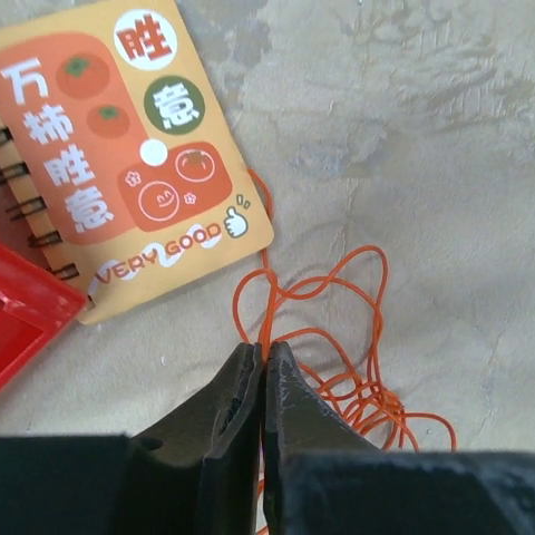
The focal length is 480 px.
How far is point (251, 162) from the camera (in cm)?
19.6
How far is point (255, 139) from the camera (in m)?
0.196
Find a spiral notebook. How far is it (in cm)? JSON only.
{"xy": [88, 100], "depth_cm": 16.9}
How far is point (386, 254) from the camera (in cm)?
21.3
